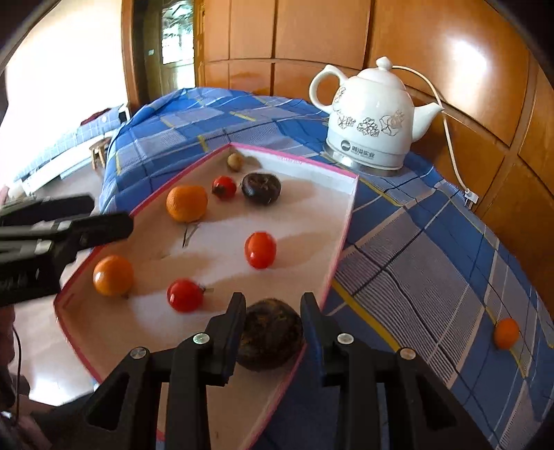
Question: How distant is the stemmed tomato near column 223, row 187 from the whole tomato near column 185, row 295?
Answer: 129mm

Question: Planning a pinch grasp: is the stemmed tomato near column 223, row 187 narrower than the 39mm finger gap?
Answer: Yes

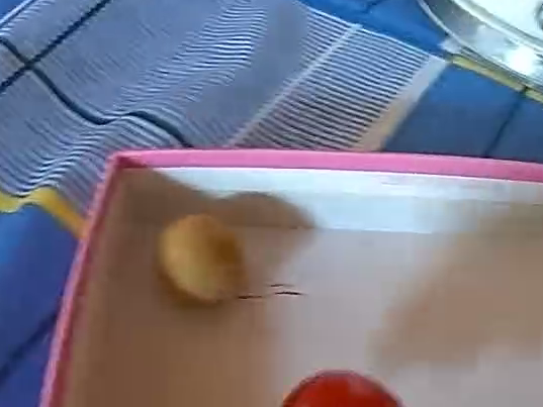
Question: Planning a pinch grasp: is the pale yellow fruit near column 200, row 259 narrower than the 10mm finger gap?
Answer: No

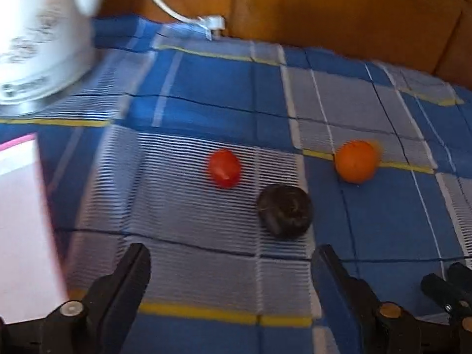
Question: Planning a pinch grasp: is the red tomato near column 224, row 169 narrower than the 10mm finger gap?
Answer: No

